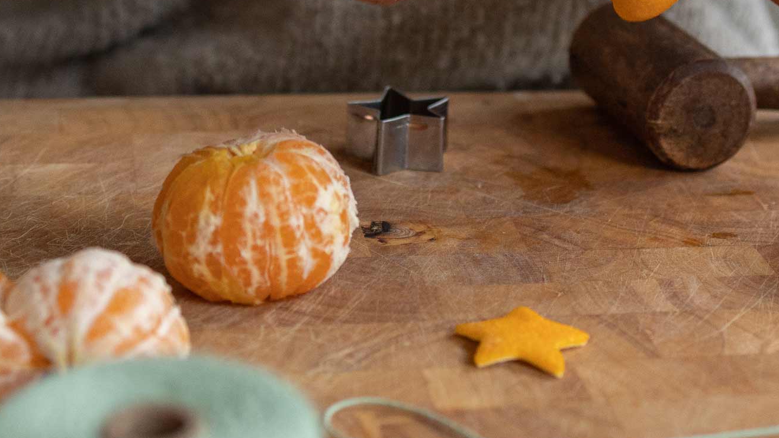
The span of the metal star cookie cutter from edge to edge is 4cm.
Comparing how far the cardboard tube core of spool and the metal star cookie cutter are from the camera, the farther is the metal star cookie cutter.
